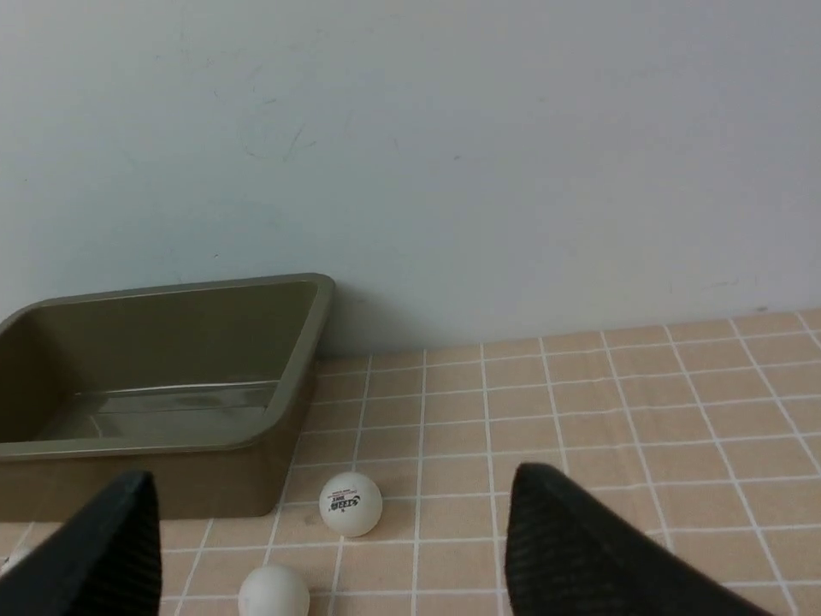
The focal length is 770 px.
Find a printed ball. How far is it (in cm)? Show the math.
Pixel: (350, 505)
Edges: (350, 471), (350, 537)
Size in pixels = 537 - 471 = 66 px
True size ≈ 4.1 cm
Depth = focal length × true size / size in pixels = 770 × 4.1 / 66 = 47.8 cm
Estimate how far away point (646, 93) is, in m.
0.552
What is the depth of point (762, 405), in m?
0.527
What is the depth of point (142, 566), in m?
0.108
